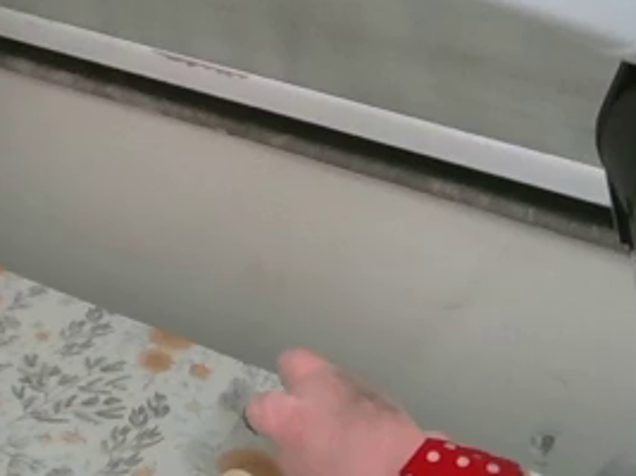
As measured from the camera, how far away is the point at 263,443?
0.710 meters

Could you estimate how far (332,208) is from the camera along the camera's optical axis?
873mm

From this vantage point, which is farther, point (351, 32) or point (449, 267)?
point (449, 267)

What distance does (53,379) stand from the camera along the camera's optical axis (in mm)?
726

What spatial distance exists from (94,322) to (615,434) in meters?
0.474

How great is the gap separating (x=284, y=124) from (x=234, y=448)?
11.96 inches

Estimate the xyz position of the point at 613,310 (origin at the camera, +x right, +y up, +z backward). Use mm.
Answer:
(250, -61, -822)

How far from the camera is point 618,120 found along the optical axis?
35.7cm

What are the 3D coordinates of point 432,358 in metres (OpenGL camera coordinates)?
(0.106, -0.112, -0.901)

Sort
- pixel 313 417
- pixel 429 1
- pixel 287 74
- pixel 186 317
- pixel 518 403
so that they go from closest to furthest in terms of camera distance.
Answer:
pixel 313 417 → pixel 429 1 → pixel 287 74 → pixel 518 403 → pixel 186 317

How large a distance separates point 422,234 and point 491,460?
0.269 meters

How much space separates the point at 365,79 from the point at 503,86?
11.4 centimetres

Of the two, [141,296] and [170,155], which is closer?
[170,155]

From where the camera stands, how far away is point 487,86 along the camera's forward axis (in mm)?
762

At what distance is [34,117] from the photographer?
0.942 metres

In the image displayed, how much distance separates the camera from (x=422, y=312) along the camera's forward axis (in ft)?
2.904

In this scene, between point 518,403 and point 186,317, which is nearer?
point 518,403

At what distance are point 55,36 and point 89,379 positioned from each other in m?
0.339

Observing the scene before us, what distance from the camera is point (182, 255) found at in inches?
37.37

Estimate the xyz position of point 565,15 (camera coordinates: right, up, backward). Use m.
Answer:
(0.079, 0.072, -0.305)

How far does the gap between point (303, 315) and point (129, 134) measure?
0.812ft

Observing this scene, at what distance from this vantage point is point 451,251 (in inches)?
33.48

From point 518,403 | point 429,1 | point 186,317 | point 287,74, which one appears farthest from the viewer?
point 186,317
